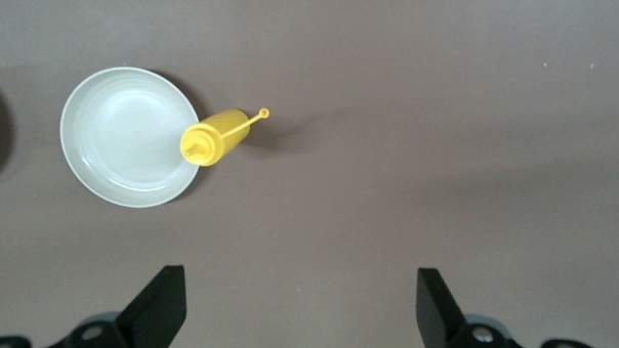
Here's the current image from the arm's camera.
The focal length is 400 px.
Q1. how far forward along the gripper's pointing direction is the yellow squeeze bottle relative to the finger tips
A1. ~25.7 cm

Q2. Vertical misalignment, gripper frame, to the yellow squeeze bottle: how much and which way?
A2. 2.4 cm up

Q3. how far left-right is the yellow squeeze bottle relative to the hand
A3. 11.2 cm to the left

